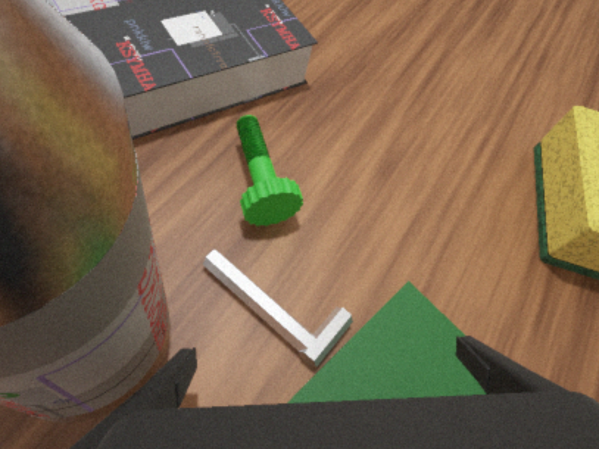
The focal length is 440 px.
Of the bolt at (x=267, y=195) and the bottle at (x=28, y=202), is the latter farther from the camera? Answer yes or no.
No

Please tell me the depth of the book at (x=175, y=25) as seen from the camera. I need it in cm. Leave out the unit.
23.2

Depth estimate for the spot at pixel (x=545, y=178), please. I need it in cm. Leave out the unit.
25.5

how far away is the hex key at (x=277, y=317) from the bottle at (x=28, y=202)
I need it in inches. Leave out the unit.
5.3

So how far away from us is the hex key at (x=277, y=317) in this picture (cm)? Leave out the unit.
18.5

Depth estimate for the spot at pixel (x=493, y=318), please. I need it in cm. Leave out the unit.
21.4

